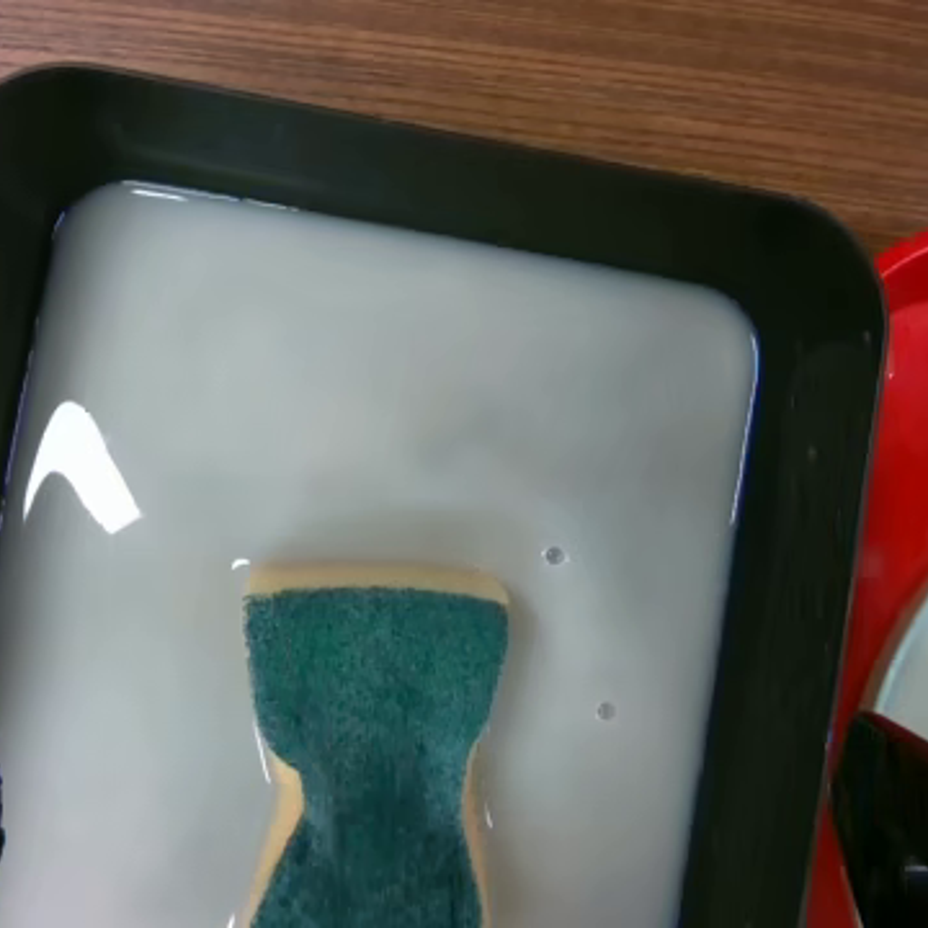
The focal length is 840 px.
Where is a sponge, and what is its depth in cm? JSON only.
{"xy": [377, 640], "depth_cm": 16.9}
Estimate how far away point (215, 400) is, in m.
0.197
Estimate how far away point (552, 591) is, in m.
0.198
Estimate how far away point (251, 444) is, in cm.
19.7
